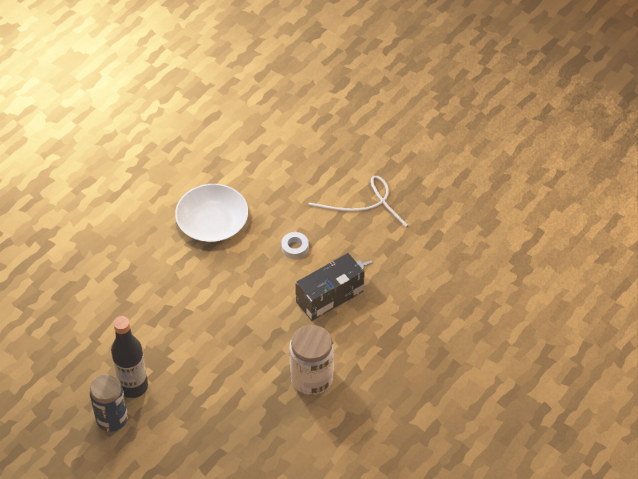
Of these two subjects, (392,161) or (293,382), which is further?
(392,161)

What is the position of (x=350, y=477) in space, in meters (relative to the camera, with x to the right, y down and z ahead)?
(0.061, 0.463, 2.918)

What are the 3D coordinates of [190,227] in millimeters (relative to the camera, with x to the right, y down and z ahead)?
(-282, -27, 3273)

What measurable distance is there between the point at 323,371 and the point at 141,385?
36.8 cm

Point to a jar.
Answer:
(311, 360)

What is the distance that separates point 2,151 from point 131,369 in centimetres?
74.7

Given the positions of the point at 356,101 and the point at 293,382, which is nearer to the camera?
the point at 293,382

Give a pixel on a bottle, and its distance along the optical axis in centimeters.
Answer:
(128,360), 291.4 centimeters

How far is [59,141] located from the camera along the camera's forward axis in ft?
11.255

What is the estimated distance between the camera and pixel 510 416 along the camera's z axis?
2999 mm

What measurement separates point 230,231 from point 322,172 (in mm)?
268

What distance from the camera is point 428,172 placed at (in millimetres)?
3375

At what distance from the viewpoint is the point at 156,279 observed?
320.1cm

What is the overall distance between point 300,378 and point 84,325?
48.6cm

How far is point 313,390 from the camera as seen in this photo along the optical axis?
3.009 meters

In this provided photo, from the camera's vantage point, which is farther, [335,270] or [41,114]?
[41,114]

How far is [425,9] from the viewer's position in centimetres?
368.3

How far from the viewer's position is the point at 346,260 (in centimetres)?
313.7

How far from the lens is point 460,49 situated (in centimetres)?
360.2
